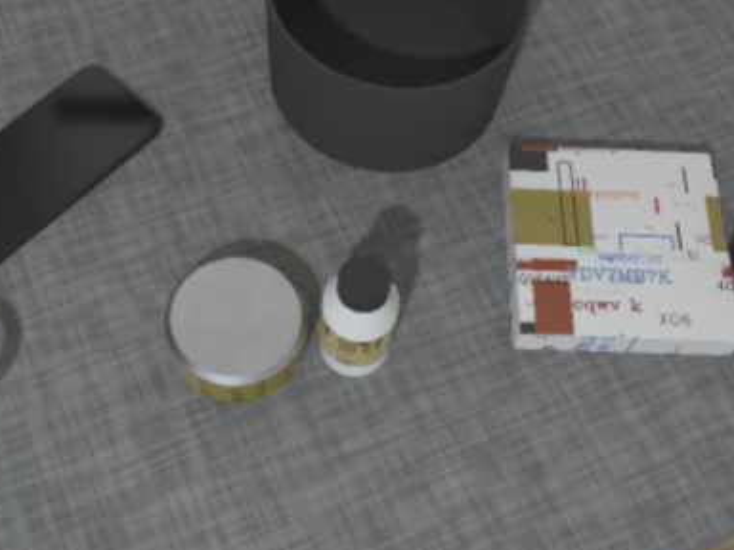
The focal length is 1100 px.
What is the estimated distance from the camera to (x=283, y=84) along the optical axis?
72.1 cm

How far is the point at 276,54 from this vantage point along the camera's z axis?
706 millimetres

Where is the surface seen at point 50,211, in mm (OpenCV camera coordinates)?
(-202, -41, 703)

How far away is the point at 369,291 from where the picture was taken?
0.603 meters

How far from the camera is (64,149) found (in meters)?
0.724

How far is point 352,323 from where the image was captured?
61.7cm

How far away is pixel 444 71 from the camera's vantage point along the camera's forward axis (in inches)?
30.74

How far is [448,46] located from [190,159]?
20.4cm

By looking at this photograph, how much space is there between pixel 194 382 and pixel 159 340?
4.4cm

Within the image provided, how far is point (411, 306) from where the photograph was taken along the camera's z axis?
0.701m

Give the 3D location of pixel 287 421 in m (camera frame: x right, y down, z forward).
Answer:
(-0.048, 0.088, 0.661)

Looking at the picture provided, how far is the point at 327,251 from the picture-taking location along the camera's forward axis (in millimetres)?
714

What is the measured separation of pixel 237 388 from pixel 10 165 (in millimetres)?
222
